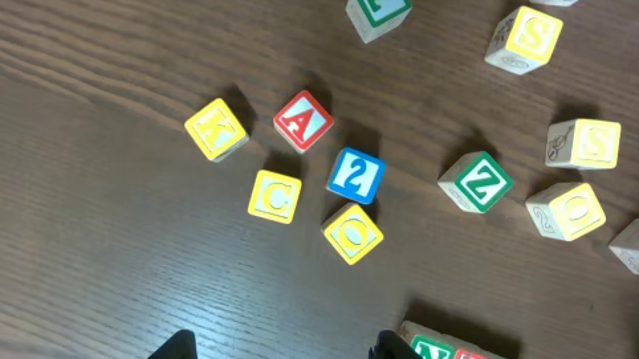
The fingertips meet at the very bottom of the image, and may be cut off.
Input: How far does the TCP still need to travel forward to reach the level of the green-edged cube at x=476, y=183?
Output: 7.3 in
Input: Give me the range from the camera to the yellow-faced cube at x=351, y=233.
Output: 11.1 in
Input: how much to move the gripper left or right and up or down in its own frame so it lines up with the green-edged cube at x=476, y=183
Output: right: 5.0 in; down: 1.5 in
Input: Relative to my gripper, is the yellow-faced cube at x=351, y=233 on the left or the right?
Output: right
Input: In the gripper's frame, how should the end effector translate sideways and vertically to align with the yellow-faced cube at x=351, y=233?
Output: right: 1.9 in; down: 2.7 in
